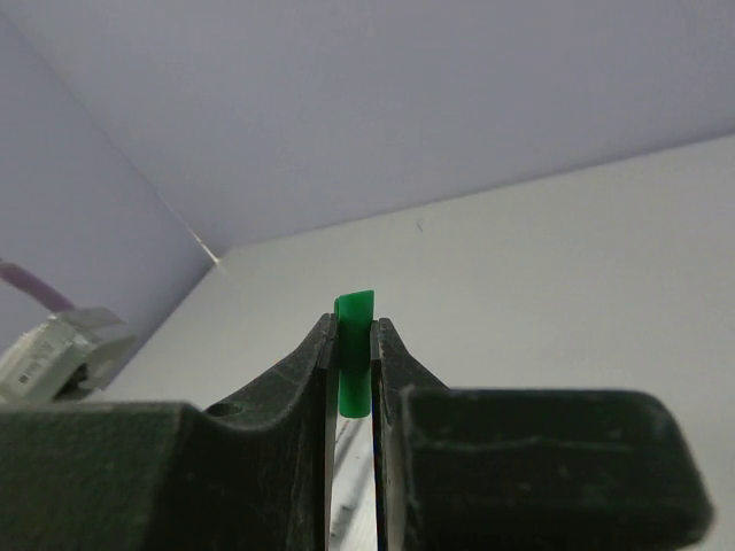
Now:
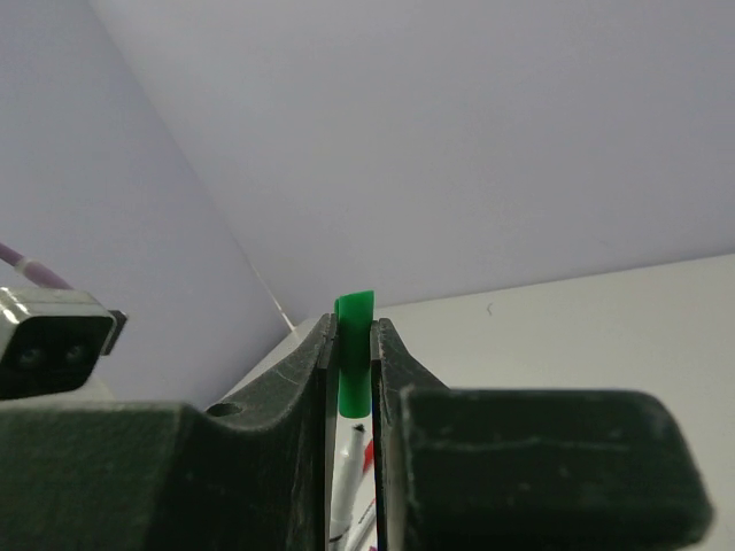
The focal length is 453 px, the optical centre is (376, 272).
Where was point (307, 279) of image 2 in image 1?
[224, 207]
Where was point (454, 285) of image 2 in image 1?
[382, 203]
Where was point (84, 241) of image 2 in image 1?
out of view
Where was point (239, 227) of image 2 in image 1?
[139, 153]
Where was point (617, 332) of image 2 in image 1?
[545, 242]
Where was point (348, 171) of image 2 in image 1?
[256, 81]
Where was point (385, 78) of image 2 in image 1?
out of view
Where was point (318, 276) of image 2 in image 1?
[237, 202]
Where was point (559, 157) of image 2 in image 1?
[486, 58]
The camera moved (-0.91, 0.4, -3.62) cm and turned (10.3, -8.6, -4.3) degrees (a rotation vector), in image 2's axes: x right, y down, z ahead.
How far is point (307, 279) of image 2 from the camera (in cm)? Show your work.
Match in image 1: (224, 207)
Lens distortion: small
Corrected for the turn = (224, 207) rotated by (-10.3, 8.6, 4.3) degrees = (300, 282)
Shift in x = 300 − 307 = -7 px, too small to triangulate
Depth by eye ≈ 95.2 cm
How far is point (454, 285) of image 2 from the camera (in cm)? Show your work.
Match in image 1: (382, 203)
Lens distortion: small
Corrected for the turn = (382, 203) rotated by (-10.3, 8.6, 4.3) degrees = (452, 288)
Shift in y = 288 − 285 = 3 px, too small to triangulate
Depth by eye ≈ 77.6 cm
